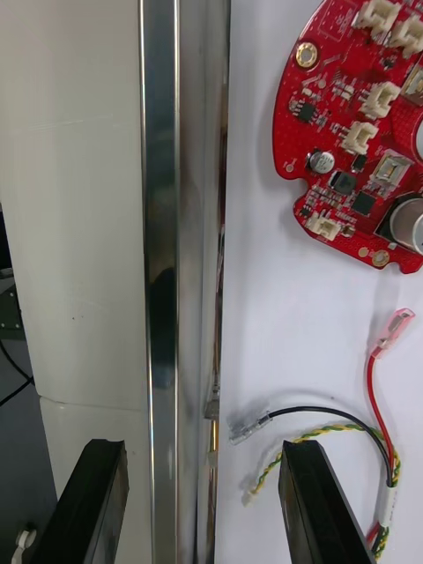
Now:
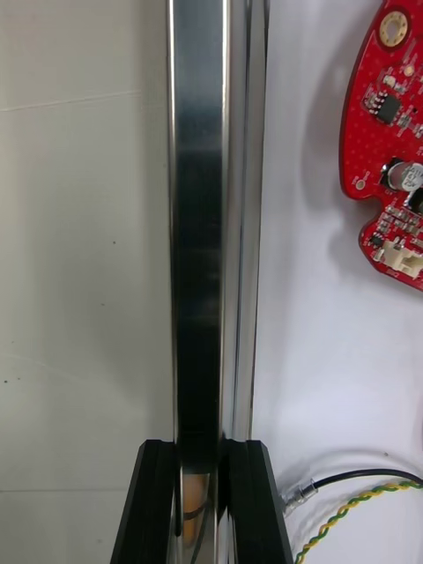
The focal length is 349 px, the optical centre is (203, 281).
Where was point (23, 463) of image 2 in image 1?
[85, 379]
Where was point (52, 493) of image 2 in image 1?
[105, 405]
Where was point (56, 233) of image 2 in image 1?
[118, 202]
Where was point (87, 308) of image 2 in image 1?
[137, 260]
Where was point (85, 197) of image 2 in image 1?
[138, 177]
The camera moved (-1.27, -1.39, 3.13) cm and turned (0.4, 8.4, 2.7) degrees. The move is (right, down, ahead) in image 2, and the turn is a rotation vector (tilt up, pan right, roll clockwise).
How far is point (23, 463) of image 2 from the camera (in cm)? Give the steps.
In image 1: (85, 379)
Lens distortion: small
Corrected for the turn = (85, 379) rotated by (-0.4, -8.4, -2.7) degrees = (30, 395)
Shift in y = 395 - 463 = -68 px
Pixels from centre = 395 - 281 = 114 px
Depth = (focal length · move down - pixels from centre · move ahead) / shift = (349 · (-1.39) - 114 · 3.13) / (-68) = (-485.11 - 356.82) / (-68) = -841.93 / (-68) = 12.4 cm
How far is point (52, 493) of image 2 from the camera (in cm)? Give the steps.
In image 1: (105, 405)
Lens distortion: small
Corrected for the turn = (105, 405) rotated by (-0.4, -8.4, -2.7) degrees = (53, 420)
Shift in y = 420 - 493 = -73 px
Pixels from centre = 420 - 281 = 139 px
Depth = (focal length · move down - pixels from centre · move ahead) / shift = (349 · (-1.39) - 139 · 3.13) / (-73) = (-485.11 - 435.07) / (-73) = -920.18 / (-73) = 12.6 cm
